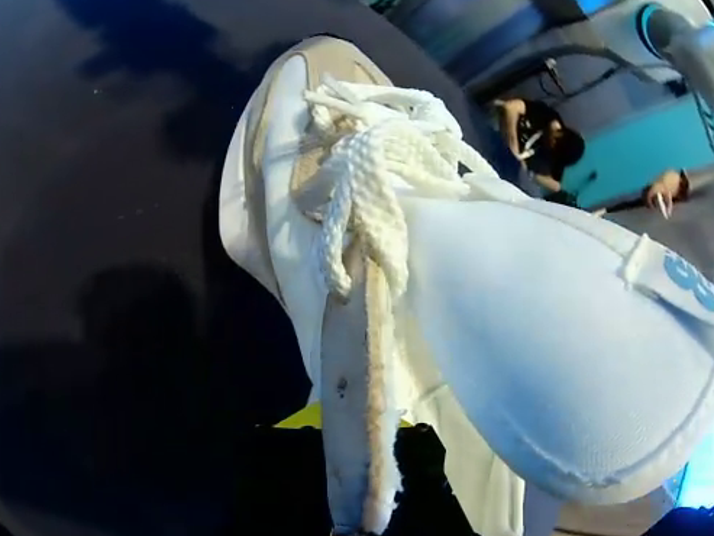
Q1. Who is nearer to the camera, the point at 254,207 or the point at 144,206?
A1. The point at 254,207.

Q2. How far away from the viewer does the point at 89,202 sit? Roughly is fine.
A2. 13 centimetres.

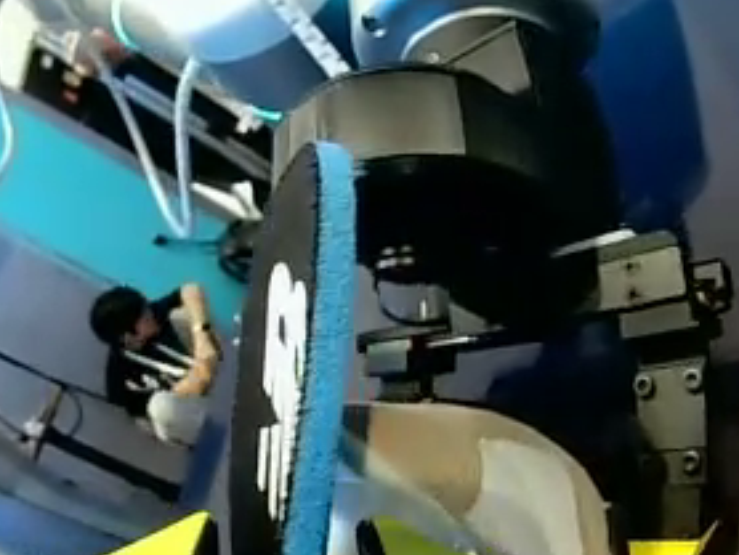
Q3. Who is nearer to the camera, the point at 176,269 or the point at 27,450?
A3. The point at 27,450.

Q4. How far away from the viewer does the point at 607,378 sit? Roughly is fine.
A4. 20 centimetres.

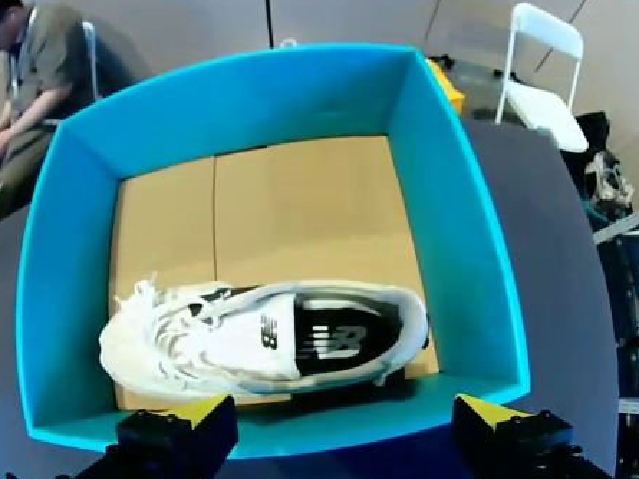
Q5. Who is nearer to the camera, the point at 129,188 or the point at 457,165?
A5. The point at 457,165.

Q6. How far away from the viewer does the point at 263,339 sit? Roughly is fine.
A6. 18 centimetres.

